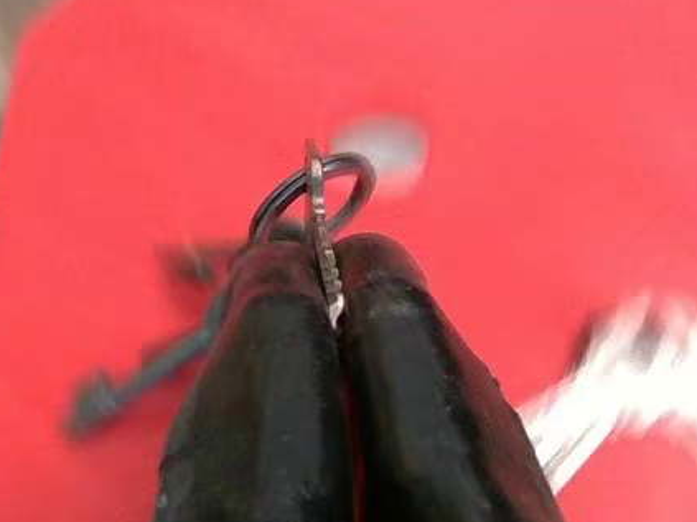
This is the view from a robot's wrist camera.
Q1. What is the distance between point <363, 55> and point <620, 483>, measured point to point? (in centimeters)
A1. 15.2 centimeters

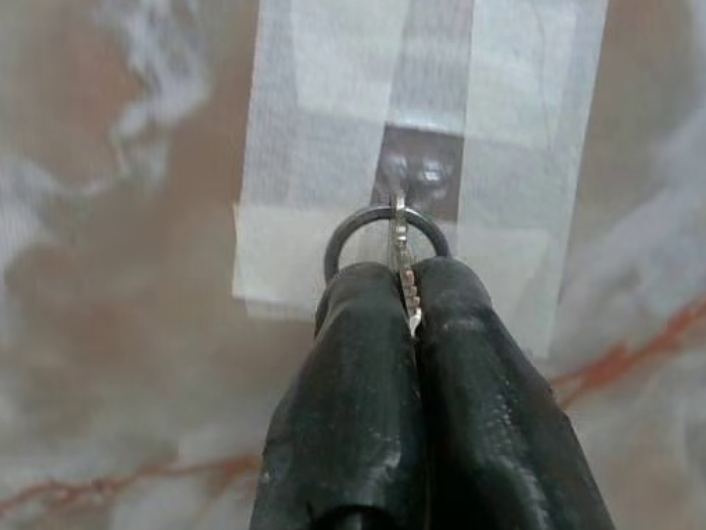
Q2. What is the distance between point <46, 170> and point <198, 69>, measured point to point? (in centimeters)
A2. 4.7 centimeters

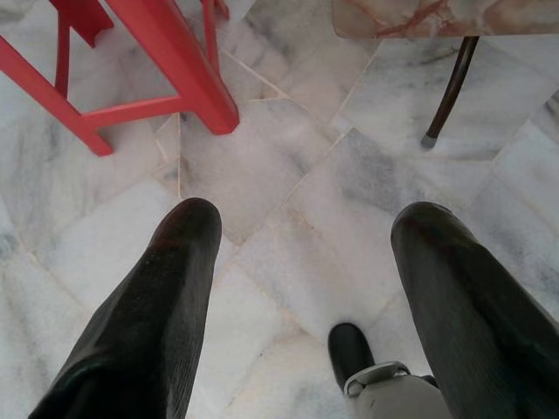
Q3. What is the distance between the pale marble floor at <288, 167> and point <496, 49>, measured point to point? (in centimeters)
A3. 49.3 centimeters

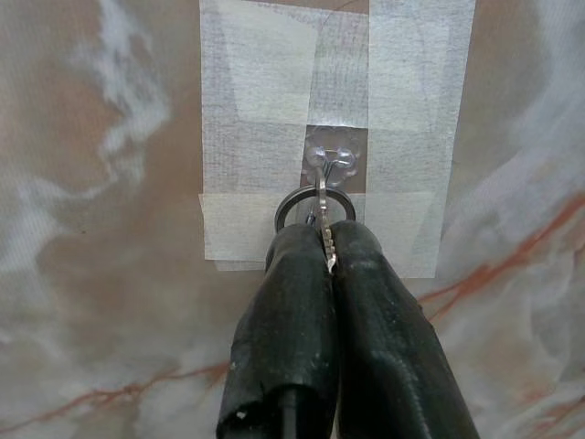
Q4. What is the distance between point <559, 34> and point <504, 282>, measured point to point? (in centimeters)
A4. 10.6 centimeters

